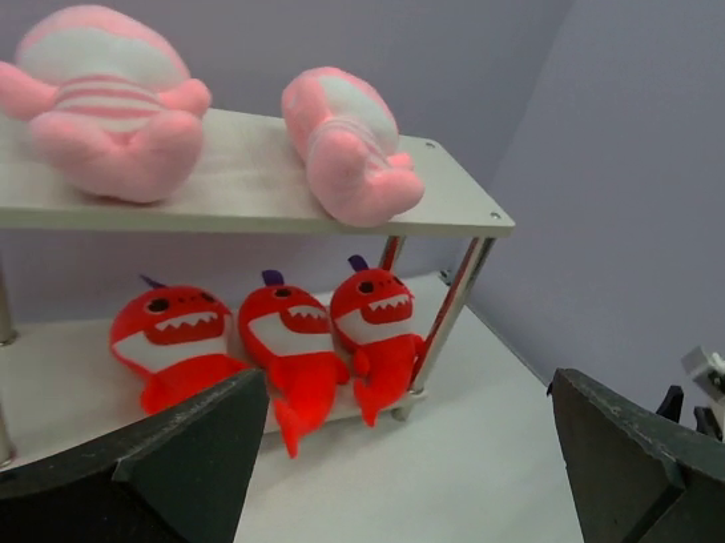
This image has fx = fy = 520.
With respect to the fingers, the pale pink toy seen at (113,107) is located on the left.
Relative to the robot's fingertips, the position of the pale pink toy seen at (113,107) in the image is higher.
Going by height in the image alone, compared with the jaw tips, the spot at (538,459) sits lower.
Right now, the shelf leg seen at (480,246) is 44.1 centimetres from the gripper tips.
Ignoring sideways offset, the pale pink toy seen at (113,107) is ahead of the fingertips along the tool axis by 23.7 centimetres.
